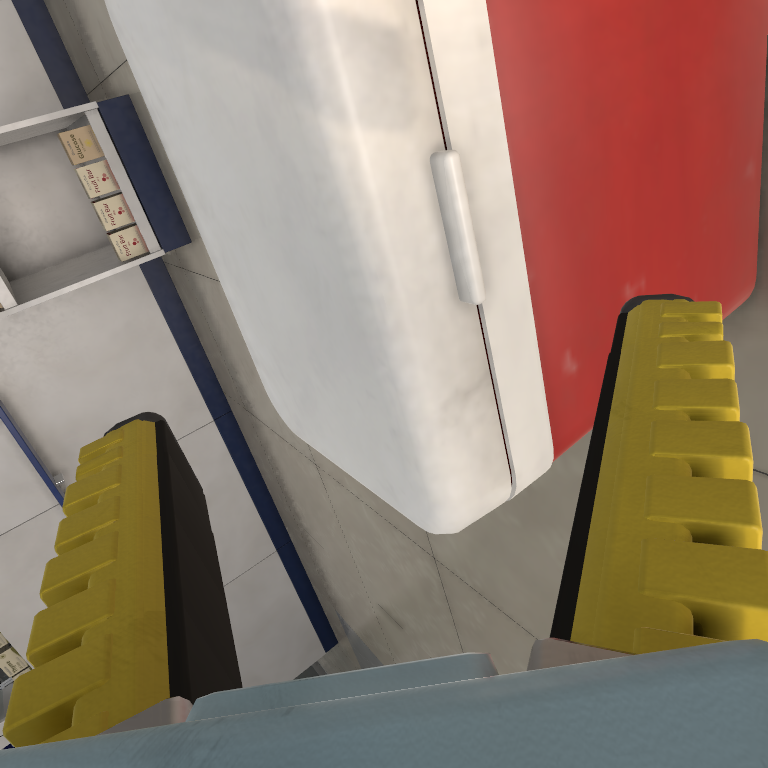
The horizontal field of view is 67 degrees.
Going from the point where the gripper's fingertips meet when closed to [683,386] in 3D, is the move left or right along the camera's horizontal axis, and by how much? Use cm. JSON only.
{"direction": "right", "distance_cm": 4.6}

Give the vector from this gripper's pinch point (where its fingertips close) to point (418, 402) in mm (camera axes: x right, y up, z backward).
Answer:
(15, -3, -146)

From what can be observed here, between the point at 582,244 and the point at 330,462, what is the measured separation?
142.7 centimetres

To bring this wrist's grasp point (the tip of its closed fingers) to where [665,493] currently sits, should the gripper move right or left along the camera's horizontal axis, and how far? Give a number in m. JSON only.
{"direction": "right", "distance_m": 0.034}

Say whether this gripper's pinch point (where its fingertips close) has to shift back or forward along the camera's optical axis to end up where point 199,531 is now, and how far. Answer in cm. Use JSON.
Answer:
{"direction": "back", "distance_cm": 2.0}

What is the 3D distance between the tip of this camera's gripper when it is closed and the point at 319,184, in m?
0.148

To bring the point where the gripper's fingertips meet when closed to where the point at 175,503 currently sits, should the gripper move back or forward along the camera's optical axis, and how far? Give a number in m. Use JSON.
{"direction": "back", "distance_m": 0.032}

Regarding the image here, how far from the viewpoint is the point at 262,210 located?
1.038 feet

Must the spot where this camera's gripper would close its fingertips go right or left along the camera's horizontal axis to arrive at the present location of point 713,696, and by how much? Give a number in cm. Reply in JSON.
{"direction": "right", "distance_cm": 2.2}

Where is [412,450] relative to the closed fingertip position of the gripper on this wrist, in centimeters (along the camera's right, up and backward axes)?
(1.3, -3.0, -16.6)

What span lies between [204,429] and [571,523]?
197.7 cm

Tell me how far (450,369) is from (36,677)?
0.231 meters

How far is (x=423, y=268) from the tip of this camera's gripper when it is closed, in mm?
135

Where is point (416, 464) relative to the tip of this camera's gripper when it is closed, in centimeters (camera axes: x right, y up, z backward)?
(1.6, -3.8, -17.1)

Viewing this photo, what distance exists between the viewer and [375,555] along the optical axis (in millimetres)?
1772

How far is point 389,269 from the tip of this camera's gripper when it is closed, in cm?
12.7

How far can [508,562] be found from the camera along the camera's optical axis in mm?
1055

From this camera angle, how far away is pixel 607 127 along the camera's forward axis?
0.307 metres

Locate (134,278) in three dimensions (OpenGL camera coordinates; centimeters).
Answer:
(-95.0, 40.2, -218.7)

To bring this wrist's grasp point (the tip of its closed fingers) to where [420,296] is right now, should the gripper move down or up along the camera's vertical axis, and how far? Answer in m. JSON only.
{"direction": "up", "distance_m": 0.046}
